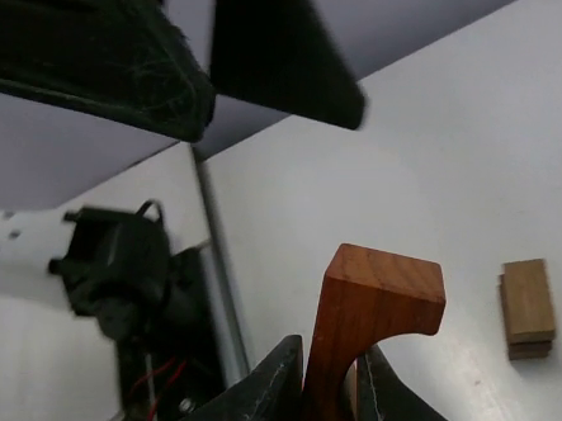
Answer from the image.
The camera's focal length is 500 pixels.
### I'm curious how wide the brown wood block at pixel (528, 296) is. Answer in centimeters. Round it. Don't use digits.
three centimetres

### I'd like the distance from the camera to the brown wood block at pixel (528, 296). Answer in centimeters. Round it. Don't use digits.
thirty-five centimetres

